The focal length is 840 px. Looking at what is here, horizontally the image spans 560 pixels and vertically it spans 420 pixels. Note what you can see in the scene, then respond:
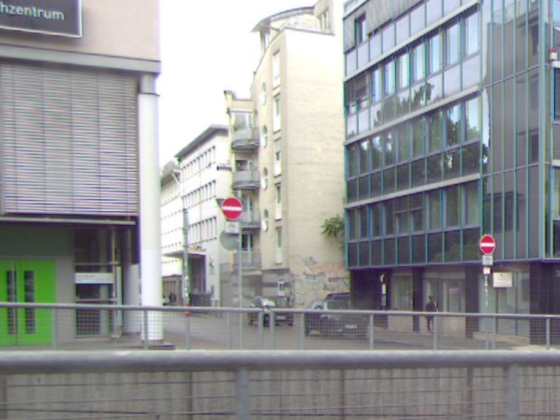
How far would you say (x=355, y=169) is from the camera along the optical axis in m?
42.6

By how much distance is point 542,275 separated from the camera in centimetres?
2723

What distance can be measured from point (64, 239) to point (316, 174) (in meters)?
33.1

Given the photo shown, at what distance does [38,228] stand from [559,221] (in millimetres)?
15387

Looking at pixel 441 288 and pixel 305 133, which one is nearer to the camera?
pixel 441 288

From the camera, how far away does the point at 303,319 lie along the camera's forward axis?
1140 cm

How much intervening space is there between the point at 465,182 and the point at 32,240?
15.9 meters

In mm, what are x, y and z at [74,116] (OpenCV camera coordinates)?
(-4784, -2091, 22625)

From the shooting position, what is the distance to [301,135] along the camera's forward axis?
55.7 meters

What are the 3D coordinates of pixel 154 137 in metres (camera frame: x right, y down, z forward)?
(-3.00, -1.69, 22.91)

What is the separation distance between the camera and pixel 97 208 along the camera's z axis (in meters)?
22.6

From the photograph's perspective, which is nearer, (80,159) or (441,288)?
(80,159)

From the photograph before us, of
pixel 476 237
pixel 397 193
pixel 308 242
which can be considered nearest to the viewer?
pixel 476 237

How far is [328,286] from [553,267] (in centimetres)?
2928

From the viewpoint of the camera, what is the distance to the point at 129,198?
22.7m

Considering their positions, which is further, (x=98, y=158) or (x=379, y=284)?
(x=379, y=284)

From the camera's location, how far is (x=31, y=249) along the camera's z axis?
23.6 meters

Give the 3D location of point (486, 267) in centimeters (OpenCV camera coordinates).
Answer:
(647, 166, 2617)

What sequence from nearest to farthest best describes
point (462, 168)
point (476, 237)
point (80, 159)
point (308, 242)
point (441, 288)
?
point (80, 159) < point (476, 237) < point (462, 168) < point (441, 288) < point (308, 242)

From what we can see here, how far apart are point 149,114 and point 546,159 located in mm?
12406

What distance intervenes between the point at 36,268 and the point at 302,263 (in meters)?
32.4

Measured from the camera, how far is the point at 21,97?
2238 cm

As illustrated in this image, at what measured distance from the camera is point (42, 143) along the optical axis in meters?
22.4
